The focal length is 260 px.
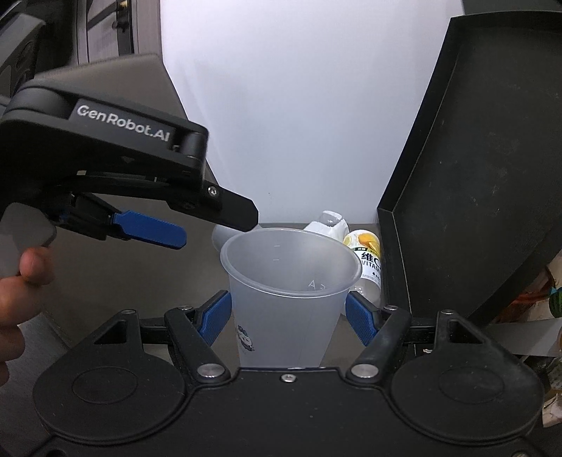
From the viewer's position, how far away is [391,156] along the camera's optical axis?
16.35 inches

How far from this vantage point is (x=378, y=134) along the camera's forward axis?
1.292 feet

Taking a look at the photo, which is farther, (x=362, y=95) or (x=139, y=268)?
(x=362, y=95)

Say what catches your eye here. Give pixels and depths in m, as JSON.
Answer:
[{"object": "translucent plastic cup", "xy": [288, 295], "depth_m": 0.104}]

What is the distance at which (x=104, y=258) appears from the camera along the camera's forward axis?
23.7 centimetres

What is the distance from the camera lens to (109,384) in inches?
1.78

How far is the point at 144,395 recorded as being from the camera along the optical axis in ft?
0.148

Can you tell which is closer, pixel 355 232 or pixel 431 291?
pixel 431 291

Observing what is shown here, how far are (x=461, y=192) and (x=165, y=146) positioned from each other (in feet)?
0.986

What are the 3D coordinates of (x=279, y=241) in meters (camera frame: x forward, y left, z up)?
(0.155, 0.005, 0.002)

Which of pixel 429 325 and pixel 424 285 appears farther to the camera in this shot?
pixel 424 285

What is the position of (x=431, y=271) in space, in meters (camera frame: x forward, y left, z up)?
(0.285, -0.176, -0.033)

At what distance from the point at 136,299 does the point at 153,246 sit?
73 millimetres

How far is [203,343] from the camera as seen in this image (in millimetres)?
72

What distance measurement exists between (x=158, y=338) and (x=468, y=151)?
0.340m

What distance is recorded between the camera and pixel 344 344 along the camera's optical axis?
0.299 m

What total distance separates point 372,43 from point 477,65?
0.161 m

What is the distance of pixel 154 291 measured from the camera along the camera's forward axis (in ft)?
1.006
